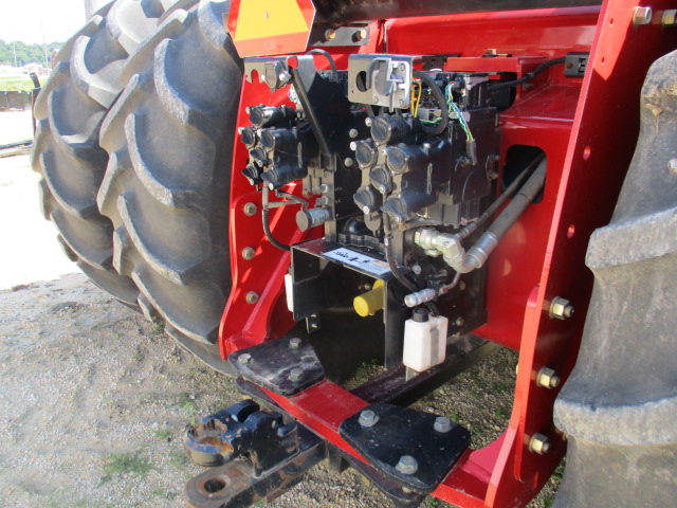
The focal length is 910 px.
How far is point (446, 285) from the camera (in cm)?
279.3
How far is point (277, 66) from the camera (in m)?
2.645
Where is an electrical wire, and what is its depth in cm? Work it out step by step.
Position in the image: (527, 75)
Endpoints: (490, 91), (565, 58)
Apparent size = √((565 − 490)² + (91 − 58)²) = 82 px
True size ≈ 24.4 cm
Distance from the camera = focal length × true size ÷ apparent size = 910 × 24.4 ÷ 82 = 270.8 cm
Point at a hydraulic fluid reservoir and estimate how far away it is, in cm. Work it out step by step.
Position in the image: (424, 340)
Endpoints: (419, 372), (427, 312)
Apparent size = √((427 − 419)² + (372 − 312)²) = 61 px
True size ≈ 17.7 cm
Distance from the camera = focal length × true size ÷ apparent size = 910 × 17.7 ÷ 61 = 264.0 cm
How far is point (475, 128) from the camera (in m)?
2.601
